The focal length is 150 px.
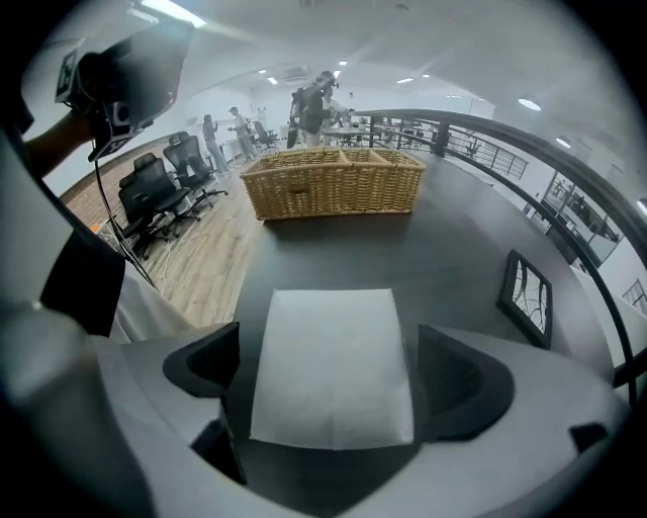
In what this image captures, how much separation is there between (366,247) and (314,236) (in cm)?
8.1

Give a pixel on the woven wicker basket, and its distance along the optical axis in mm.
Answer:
(335, 188), 241 mm

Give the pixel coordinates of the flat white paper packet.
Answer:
(333,335)

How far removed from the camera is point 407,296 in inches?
6.29

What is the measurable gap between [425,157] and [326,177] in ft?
2.512

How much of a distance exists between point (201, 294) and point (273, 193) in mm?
1320

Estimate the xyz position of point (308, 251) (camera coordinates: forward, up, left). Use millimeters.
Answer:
(217, 6, 23)

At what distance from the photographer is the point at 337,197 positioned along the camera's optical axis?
25.4 centimetres

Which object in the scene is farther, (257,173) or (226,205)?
(226,205)

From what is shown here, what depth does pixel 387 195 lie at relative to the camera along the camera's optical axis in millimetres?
251

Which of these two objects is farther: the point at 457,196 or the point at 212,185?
the point at 212,185

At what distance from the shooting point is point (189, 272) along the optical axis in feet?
3.995

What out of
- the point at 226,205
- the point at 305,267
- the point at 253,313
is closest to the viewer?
the point at 253,313

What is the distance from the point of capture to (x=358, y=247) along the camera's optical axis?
21.7 cm

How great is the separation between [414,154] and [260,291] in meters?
0.939

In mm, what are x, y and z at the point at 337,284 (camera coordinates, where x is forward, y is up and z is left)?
(177, -34, -14)

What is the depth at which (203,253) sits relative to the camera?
1387 millimetres

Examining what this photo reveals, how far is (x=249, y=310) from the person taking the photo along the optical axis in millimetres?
159

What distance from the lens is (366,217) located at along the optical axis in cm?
26.9
